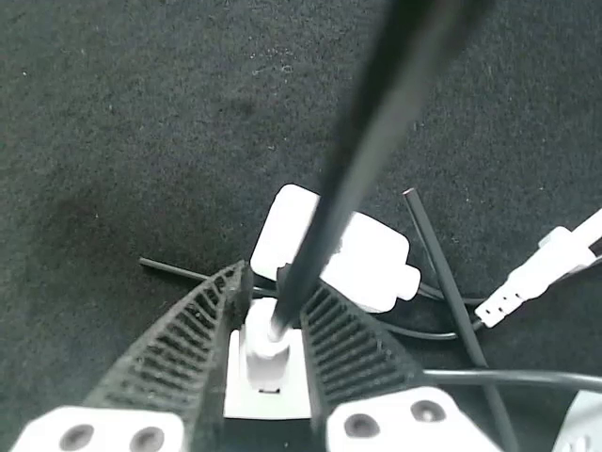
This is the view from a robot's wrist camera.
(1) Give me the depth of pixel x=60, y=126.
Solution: 18.2 cm
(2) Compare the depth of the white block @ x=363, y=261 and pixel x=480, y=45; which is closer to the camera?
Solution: The white block @ x=363, y=261
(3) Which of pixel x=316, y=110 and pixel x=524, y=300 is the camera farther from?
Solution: Pixel x=316, y=110
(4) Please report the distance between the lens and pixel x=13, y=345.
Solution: 15.9 cm
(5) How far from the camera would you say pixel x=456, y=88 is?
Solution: 17.8 cm
